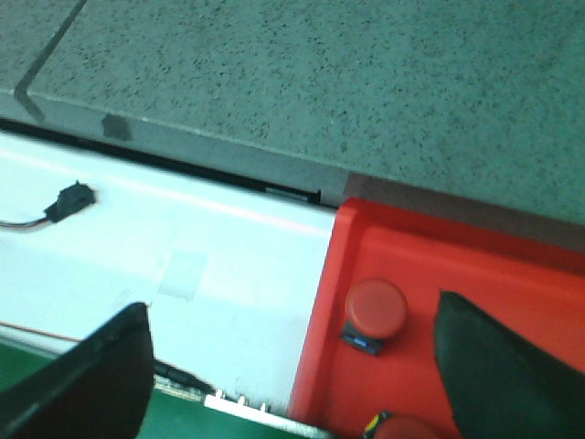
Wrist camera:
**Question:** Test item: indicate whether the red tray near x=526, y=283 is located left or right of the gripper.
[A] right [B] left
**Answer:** [A]

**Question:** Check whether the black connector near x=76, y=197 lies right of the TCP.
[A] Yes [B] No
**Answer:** [B]

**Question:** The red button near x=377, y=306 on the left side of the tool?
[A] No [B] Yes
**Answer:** [A]

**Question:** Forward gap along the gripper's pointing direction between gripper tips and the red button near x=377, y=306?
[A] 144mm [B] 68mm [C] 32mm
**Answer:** [A]

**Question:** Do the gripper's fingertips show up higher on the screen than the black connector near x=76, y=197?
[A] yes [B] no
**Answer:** [B]

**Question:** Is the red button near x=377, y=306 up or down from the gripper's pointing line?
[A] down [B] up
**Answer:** [A]

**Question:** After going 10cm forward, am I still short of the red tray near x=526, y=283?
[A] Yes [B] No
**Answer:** [A]

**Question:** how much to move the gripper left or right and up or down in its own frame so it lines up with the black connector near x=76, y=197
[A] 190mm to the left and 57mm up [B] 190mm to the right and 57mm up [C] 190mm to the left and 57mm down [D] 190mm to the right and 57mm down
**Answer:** [C]

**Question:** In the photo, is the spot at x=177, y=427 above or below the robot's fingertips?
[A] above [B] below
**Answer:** [B]

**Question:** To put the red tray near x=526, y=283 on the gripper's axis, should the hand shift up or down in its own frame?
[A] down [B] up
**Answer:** [A]

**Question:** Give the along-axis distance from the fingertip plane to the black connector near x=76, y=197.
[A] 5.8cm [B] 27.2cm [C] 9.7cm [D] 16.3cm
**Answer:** [B]

